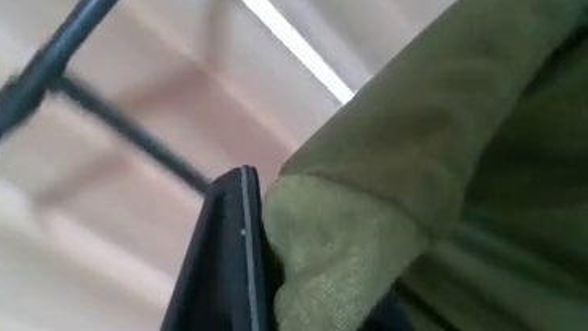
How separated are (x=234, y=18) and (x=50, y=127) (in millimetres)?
281

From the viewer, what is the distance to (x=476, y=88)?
78 mm

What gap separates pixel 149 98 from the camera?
0.669 m

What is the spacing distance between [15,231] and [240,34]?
426mm

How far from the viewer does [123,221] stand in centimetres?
75.8

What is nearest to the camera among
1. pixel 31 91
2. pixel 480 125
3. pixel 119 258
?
pixel 480 125

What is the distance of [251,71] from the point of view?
0.692 meters

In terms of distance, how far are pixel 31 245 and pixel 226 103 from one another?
359mm

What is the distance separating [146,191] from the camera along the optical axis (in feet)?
2.512

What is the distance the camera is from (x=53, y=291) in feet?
2.594

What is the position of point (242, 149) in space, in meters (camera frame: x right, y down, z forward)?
(-0.078, -0.024, 0.769)

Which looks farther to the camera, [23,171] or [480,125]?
[23,171]

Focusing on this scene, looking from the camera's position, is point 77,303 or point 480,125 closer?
point 480,125

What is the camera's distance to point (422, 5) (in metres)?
0.715

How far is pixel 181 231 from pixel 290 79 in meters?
0.300

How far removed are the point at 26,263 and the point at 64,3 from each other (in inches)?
15.72

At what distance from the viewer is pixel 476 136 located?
76 millimetres

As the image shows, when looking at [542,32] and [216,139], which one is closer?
[542,32]

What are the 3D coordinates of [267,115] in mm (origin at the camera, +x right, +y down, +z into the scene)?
(-41, -72, 770)

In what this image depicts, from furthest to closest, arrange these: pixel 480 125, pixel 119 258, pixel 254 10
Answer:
pixel 119 258
pixel 254 10
pixel 480 125

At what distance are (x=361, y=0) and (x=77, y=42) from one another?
1.280 feet

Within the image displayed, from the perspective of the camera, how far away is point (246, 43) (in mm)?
655

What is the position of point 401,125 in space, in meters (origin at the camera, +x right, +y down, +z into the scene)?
(0.014, -0.005, 0.075)
